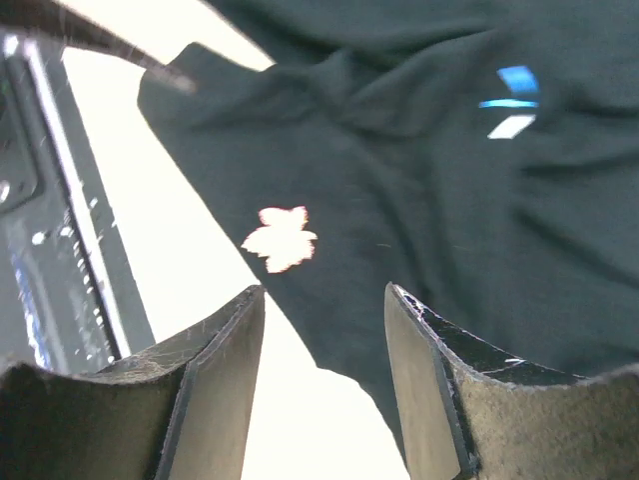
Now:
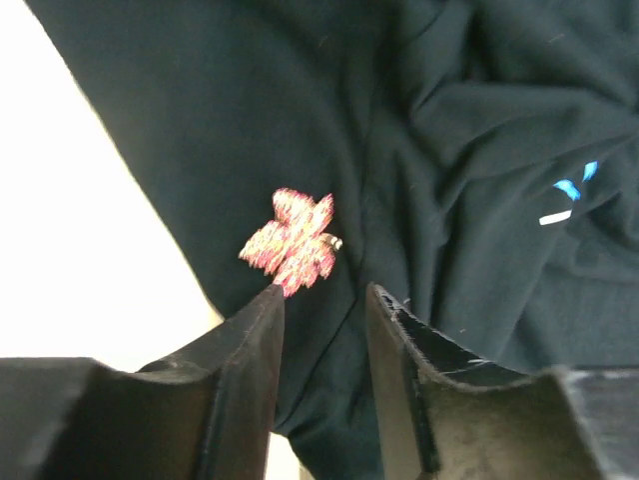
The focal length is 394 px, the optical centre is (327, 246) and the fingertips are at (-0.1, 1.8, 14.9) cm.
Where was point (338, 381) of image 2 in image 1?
[360, 324]
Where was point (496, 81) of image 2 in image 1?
[385, 71]
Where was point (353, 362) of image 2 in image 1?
[365, 307]
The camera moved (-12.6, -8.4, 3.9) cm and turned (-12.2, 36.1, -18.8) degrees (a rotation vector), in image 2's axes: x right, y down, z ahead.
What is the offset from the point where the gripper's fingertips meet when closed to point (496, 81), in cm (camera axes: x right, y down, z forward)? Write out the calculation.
Same point in image 1: (385, 71)
Lens distortion: small
Without the rotation = (385, 71) rotated by (12.2, -36.1, 18.8) degrees = (201, -70)
Parallax in x = 201 - 496 = -295 px
Pixels from centre = 201 - 327 = -126 px
Depth = (focal length * move right - pixels from centre * move ahead) / parallax = (394 * (-12.6) - (-126) * 3.9) / (-295) = (-4964.4 - (-491.4)) / (-295) = -4473 / (-295) = 15.2 cm
Right of the camera = (x - centre x) * depth / focal length = (496 - 327) * 15.2 / 394 = 6.5 cm
Down from the camera = (y - centre y) * depth / focal length = (81 - 246) * 15.2 / 394 = -6.4 cm
Offset = (right, down, depth) - fingertips = (6.5, -6.4, 15.2) - (-0.1, 1.8, 14.9) = (6.6, -8.2, 0.3) cm
Would closing now pinch that exact spot? no
